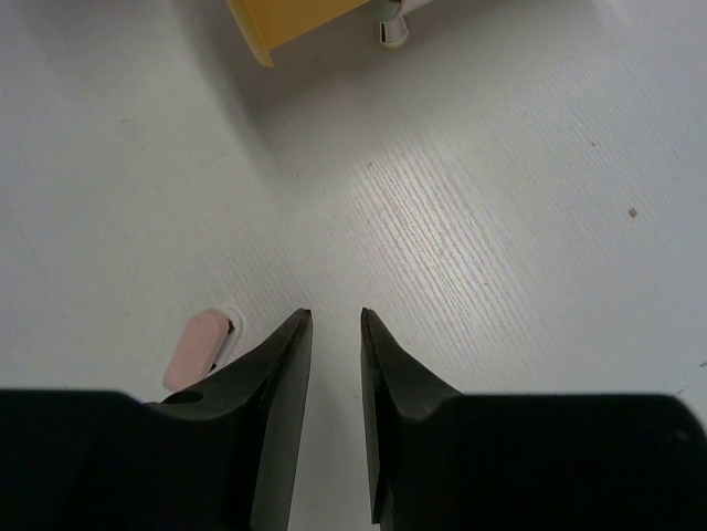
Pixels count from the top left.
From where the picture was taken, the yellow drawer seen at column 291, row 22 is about 0.210 m away.
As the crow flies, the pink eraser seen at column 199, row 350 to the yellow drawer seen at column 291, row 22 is 0.194 m.
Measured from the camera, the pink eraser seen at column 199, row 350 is 0.272 m away.
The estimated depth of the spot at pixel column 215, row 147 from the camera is 0.319 m.
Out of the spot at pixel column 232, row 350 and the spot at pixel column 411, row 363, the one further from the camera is the spot at pixel column 232, row 350.
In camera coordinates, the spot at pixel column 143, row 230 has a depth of 0.318 m.
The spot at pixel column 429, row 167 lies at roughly 0.309 m from the camera.
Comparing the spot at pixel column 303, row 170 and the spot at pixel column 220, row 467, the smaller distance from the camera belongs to the spot at pixel column 220, row 467.
